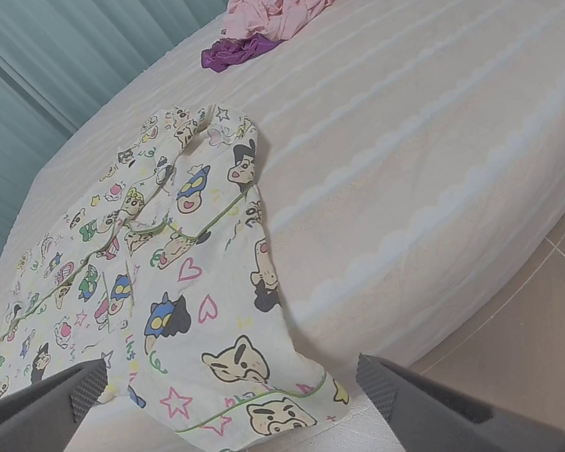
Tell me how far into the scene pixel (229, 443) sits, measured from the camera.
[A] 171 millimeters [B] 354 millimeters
[A]
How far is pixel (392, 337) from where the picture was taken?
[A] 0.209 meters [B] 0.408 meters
[A]
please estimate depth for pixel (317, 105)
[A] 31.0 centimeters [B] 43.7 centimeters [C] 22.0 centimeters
[A]
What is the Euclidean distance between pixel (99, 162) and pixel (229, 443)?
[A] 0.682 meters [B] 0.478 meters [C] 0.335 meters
[A]
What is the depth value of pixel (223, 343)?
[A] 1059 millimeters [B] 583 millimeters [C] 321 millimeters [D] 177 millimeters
[D]
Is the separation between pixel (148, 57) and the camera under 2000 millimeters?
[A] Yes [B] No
[A]
